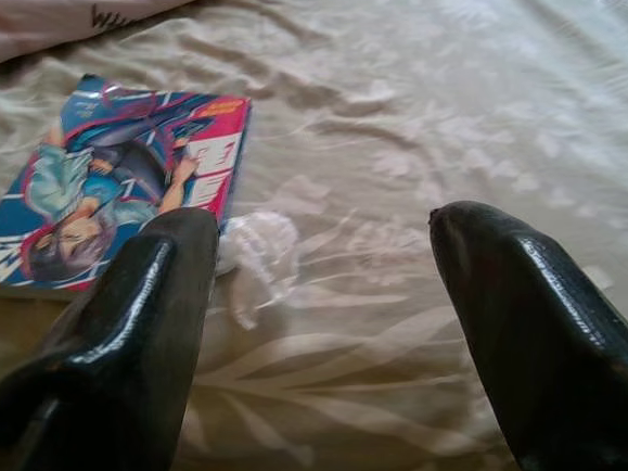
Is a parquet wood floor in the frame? No.
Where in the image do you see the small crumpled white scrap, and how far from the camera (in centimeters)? (x=257, y=253), 29 cm
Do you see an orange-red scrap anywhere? No.
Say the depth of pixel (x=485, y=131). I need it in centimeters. 42 cm.
